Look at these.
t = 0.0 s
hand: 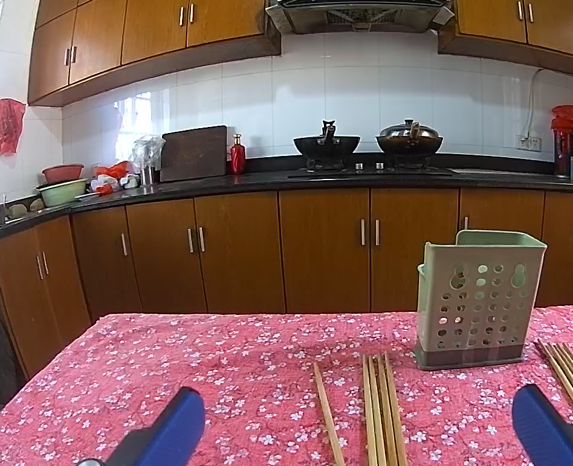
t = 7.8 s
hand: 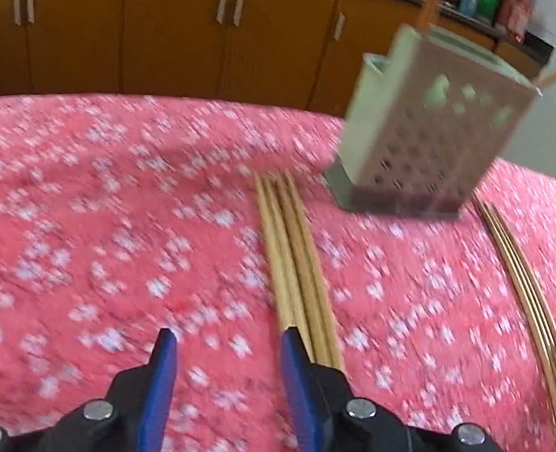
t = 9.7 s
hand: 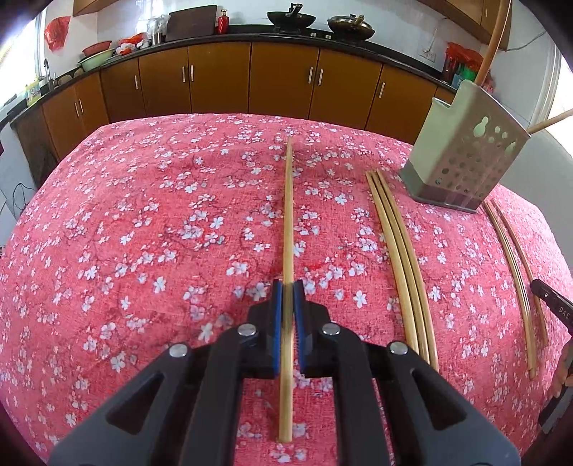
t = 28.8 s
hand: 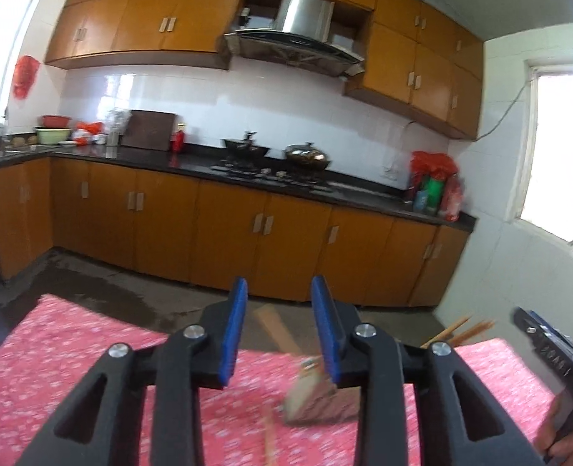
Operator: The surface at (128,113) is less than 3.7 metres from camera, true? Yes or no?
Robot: yes
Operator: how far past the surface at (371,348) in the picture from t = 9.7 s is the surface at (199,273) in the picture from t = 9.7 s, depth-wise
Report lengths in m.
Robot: The depth of the surface at (199,273) in the picture from t = 9.7 s exceeds that of the surface at (371,348) in the picture from t = 9.7 s by 0.06 metres.
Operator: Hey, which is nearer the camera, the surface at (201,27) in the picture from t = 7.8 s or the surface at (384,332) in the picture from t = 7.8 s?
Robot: Checking the surface at (201,27) in the picture from t = 7.8 s against the surface at (384,332) in the picture from t = 7.8 s, the one with less depth is the surface at (384,332) in the picture from t = 7.8 s.
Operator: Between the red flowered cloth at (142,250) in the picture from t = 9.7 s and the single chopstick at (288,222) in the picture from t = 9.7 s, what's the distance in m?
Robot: From the red flowered cloth at (142,250) in the picture from t = 9.7 s to the single chopstick at (288,222) in the picture from t = 9.7 s it is 0.11 metres.
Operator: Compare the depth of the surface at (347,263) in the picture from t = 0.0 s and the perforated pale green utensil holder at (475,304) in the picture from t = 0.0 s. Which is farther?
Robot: As for the surface at (347,263) in the picture from t = 0.0 s and the perforated pale green utensil holder at (475,304) in the picture from t = 0.0 s, the farther away is the surface at (347,263) in the picture from t = 0.0 s.
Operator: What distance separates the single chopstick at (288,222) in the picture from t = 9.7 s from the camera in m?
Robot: The distance between the lens and the single chopstick at (288,222) in the picture from t = 9.7 s is 0.16 metres.
